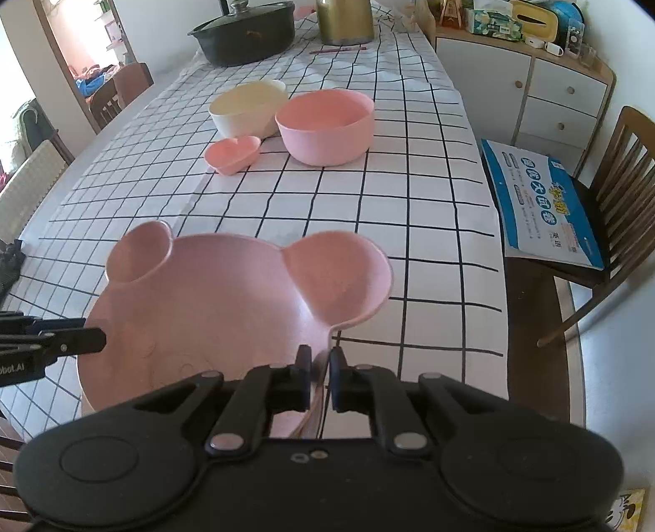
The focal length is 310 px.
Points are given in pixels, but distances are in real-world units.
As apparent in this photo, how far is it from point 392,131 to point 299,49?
0.483 metres

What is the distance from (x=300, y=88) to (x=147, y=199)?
322 millimetres

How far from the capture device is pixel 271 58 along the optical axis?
0.631 metres

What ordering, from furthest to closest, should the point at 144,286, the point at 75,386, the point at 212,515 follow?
the point at 75,386
the point at 144,286
the point at 212,515

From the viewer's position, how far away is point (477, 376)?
0.644ft

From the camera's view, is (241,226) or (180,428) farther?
(241,226)

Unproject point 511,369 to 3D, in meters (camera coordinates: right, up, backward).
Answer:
(0.608, -0.331, -0.852)

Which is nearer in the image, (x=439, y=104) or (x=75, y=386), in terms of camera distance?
(x=75, y=386)

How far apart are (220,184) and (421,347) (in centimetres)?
28.7

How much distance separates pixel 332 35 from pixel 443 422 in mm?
833

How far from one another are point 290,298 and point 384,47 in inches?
27.41

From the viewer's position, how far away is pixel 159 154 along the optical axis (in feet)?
1.412

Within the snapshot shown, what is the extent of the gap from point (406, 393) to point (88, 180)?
61.9 cm

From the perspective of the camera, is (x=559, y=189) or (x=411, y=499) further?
(x=559, y=189)

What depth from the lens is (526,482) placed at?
0.037 metres

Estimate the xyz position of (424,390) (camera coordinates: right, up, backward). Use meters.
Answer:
(0.027, -0.034, -0.079)

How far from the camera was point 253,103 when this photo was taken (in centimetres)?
41.6

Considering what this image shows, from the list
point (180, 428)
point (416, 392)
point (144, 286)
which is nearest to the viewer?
point (180, 428)

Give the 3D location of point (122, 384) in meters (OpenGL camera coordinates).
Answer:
(-0.143, -0.081, -0.171)

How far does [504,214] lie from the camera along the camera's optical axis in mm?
640

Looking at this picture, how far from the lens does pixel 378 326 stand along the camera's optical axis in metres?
0.229

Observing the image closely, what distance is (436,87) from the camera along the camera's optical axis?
0.436 m

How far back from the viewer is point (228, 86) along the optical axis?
0.554 metres
